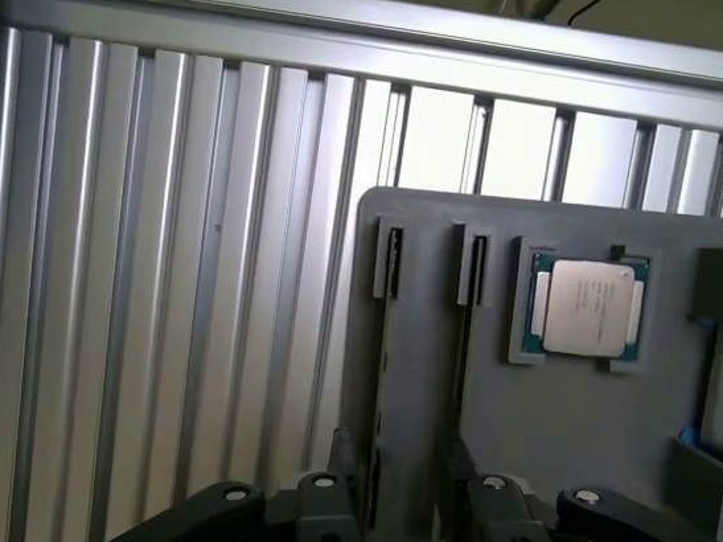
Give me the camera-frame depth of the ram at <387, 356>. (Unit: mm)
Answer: 246 mm
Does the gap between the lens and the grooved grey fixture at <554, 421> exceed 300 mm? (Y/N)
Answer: N
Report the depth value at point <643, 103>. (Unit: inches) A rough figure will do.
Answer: 10 in
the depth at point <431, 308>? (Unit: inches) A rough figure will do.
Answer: 10 in
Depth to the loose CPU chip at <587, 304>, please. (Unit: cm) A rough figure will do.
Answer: 23 cm
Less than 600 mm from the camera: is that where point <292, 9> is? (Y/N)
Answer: Y
